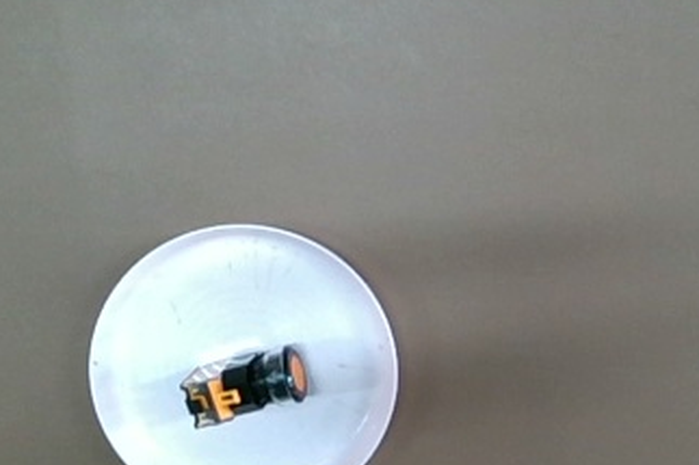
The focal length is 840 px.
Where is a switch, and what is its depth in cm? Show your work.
Position in the image: (247, 383)
Edges: (187, 402), (306, 367)
Span in pixels = sqrt((306 - 187)**2 + (402 - 367)**2) = 124 px
Real span ~ 7.2 cm
Distance from the camera = focal length * real span / span in pixels = 840 * 7.2 / 124 = 48.8 cm
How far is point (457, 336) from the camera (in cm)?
52.7
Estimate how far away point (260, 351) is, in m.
0.519
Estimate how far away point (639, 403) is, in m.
0.542
